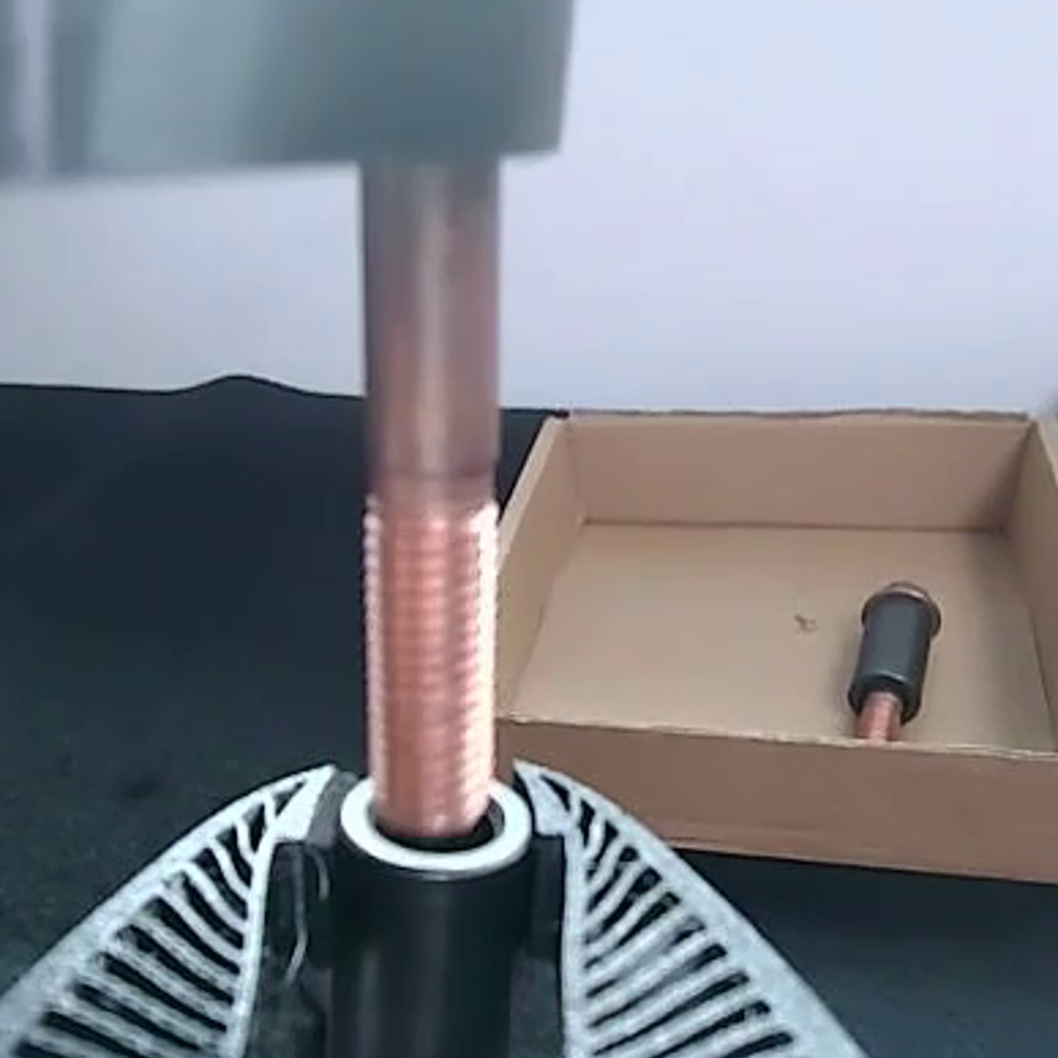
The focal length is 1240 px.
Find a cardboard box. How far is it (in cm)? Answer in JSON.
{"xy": [693, 557], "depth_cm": 40.0}
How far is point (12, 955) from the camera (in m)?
0.298
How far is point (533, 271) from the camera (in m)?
0.471
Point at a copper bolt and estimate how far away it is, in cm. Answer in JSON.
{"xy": [426, 674], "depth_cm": 11.0}
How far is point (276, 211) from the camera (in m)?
0.495
